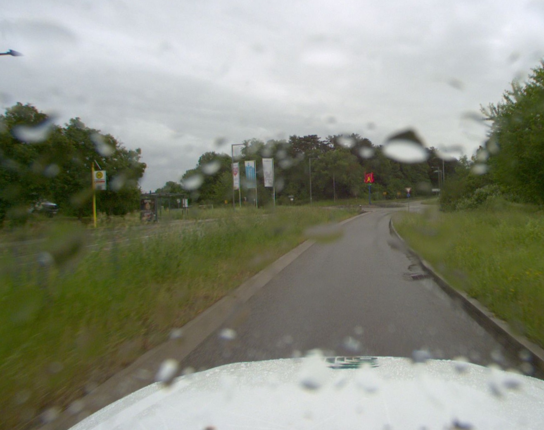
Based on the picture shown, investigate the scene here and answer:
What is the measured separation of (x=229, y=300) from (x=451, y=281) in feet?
13.0

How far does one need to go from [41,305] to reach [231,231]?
6.43 metres

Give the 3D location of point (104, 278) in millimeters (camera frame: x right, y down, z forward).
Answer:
(-2291, 876, 6170)

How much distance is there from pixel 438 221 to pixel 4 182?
67.1 feet

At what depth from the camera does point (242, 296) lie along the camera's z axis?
6751mm

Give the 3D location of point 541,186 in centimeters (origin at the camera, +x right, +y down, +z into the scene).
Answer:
(1251, -129, 1674)

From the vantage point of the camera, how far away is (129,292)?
576cm

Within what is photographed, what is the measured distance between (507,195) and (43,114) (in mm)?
27438

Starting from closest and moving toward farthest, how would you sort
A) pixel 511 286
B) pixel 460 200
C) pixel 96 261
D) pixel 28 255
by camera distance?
pixel 511 286, pixel 28 255, pixel 96 261, pixel 460 200

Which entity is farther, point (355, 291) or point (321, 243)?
point (321, 243)

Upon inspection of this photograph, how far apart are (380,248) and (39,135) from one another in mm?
19137

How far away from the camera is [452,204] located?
107 feet

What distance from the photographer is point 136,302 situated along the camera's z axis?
17.9 feet

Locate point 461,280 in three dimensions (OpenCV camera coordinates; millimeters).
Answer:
(3374, 1152, 6667)

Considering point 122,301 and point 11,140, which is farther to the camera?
point 11,140

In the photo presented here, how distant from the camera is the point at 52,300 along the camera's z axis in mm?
4885

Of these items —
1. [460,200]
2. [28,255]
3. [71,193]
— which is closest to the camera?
[28,255]

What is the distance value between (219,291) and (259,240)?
17.8ft

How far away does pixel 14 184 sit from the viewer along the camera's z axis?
22438 millimetres

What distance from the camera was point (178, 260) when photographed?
7.26m

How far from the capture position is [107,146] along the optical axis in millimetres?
29916

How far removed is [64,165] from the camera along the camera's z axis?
27.9m

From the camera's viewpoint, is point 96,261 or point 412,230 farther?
point 412,230
